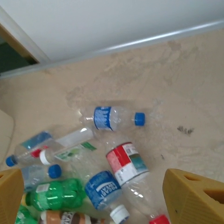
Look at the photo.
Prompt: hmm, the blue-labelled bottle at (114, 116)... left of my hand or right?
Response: Right

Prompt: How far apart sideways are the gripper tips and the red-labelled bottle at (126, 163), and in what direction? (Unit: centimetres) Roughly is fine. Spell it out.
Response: Six centimetres to the right

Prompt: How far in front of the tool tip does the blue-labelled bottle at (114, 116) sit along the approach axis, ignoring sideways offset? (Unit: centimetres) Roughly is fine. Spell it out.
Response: Thirty centimetres

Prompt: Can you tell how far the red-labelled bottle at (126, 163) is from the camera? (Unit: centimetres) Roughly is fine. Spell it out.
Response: Thirty-four centimetres

